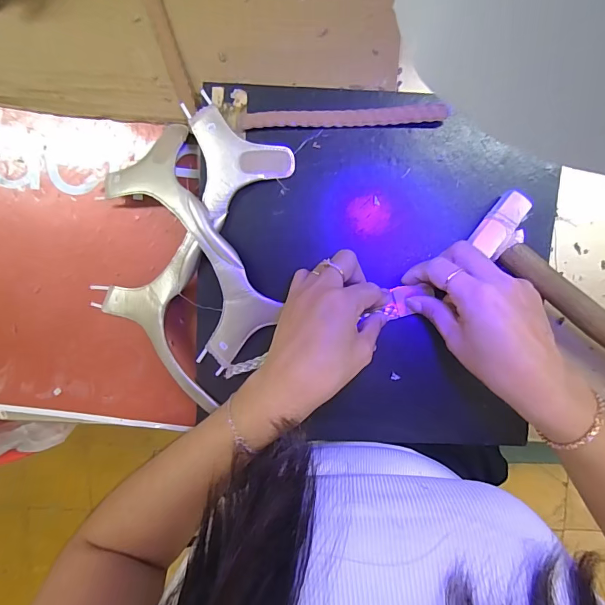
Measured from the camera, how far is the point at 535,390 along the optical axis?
25.7 cm

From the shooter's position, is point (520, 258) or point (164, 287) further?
point (164, 287)

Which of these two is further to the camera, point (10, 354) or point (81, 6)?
point (10, 354)

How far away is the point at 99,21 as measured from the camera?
14.24 inches

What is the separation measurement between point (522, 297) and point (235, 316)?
0.227m

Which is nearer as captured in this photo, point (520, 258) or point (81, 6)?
point (520, 258)

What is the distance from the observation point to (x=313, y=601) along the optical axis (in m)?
0.184

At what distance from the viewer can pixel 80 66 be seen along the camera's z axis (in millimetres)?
366

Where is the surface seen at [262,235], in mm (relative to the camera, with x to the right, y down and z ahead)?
(-35, -58, 345)

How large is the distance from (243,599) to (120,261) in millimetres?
314

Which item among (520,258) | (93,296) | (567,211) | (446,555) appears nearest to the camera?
(446,555)

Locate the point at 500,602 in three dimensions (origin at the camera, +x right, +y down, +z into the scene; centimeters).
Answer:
(9.2, 13.9, 17.9)

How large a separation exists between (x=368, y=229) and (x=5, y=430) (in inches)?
35.36

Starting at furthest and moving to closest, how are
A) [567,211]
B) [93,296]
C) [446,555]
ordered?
[93,296], [567,211], [446,555]

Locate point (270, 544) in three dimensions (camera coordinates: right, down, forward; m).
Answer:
(-0.015, 0.116, 0.188)

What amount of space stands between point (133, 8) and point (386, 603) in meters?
0.475

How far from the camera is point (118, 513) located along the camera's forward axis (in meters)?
0.303

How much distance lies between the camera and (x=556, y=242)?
0.353 metres

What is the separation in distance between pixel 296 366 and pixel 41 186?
1.002 ft

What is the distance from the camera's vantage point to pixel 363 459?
0.320 metres

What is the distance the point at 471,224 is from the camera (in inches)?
13.25

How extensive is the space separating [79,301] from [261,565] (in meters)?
0.314

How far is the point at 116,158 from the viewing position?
372 millimetres
